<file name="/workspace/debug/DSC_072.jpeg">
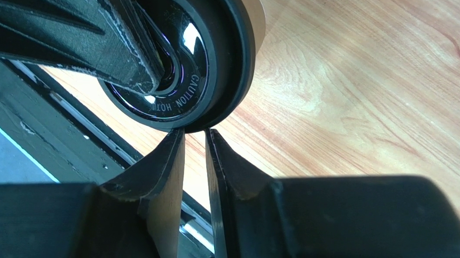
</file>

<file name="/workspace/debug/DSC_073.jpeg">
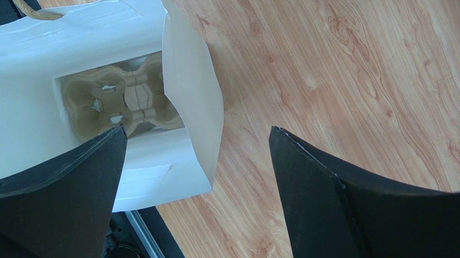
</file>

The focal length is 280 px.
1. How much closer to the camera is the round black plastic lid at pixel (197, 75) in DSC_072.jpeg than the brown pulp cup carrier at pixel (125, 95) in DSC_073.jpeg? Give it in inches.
11.3 inches.
